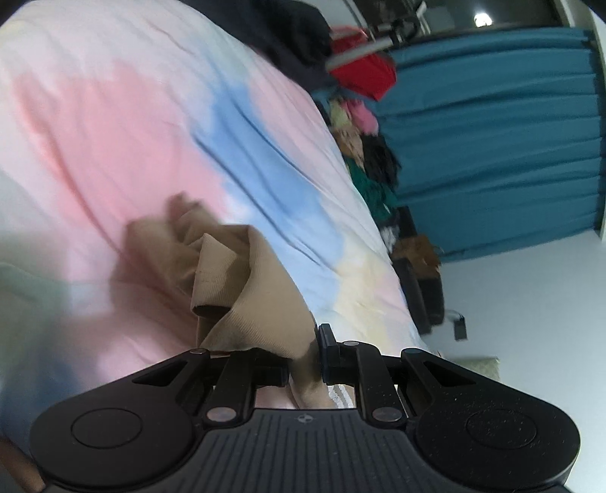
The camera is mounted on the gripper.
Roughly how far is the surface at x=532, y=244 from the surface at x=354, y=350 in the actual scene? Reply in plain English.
approx 2.55 m
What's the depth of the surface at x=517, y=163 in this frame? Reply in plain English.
Roughly 1.43 m.
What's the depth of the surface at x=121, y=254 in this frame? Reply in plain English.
That's 0.20 m.
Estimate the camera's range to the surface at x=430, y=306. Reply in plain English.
That's 1.86 m.
